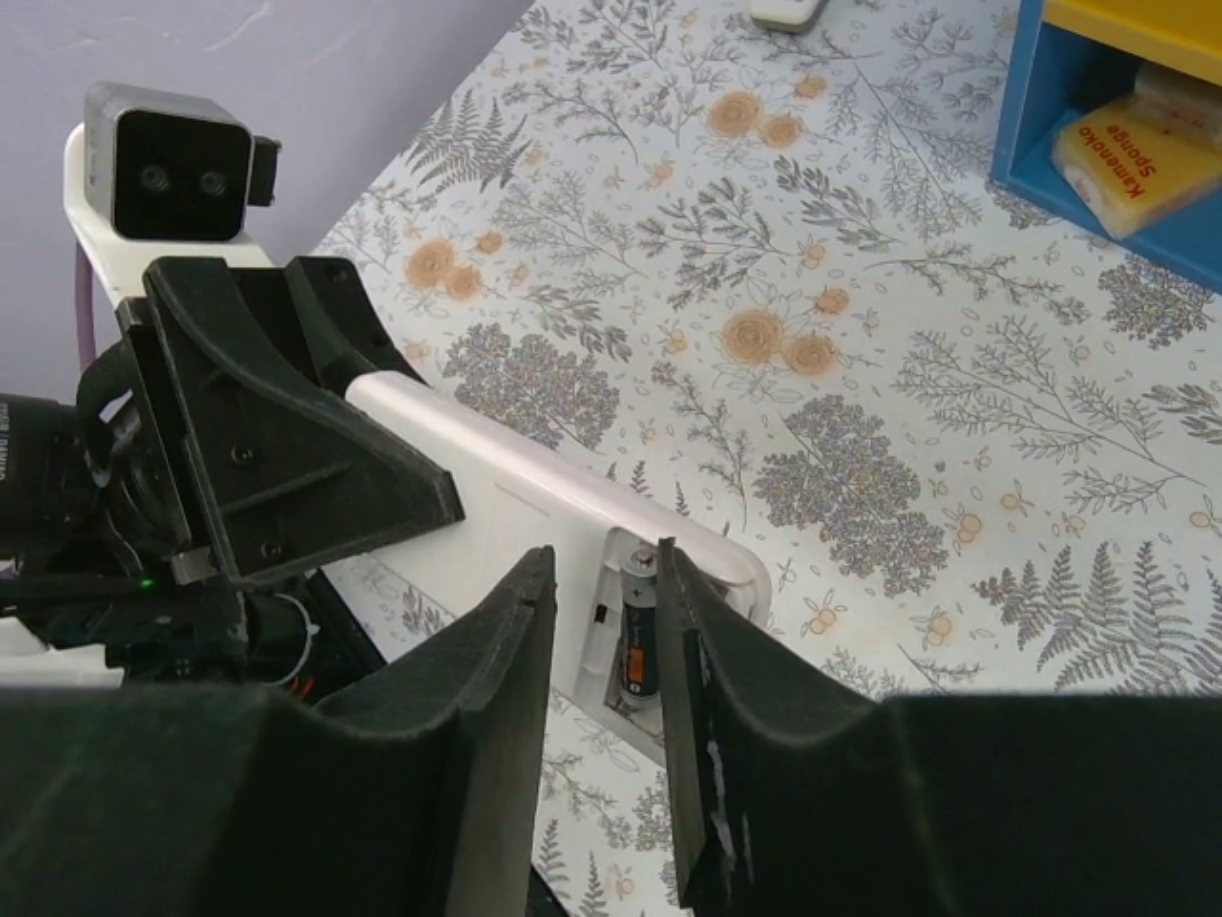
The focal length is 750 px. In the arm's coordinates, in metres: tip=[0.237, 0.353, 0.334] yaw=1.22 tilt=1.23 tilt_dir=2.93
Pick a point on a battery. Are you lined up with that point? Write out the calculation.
Battery: at (638, 568)
Spot straight below the gripper: (625, 574)
Gap right in the picture ≈ 0.004 m
Gap up in the picture ≈ 0.001 m
Picture right, in the arm's axes = (cos(yaw), sin(yaw)) = (cos(1.22), sin(1.22)) = (0.344, 0.939)
Picture up, in the arm's axes = (-sin(yaw), cos(yaw)) = (-0.939, 0.344)
Move = gap right × picture right + gap up × picture up = 0.004 × (0.344, 0.939) + 0.001 × (-0.939, 0.344) = (0.000, 0.004) m
New position = tip + move = (0.237, 0.353) + (0.000, 0.004) = (0.237, 0.357) m
Length of the move = √(0.000² + 0.004²) = 0.004 m
Lined up (within 0.02 m)? 0.004 < 0.02, so yes
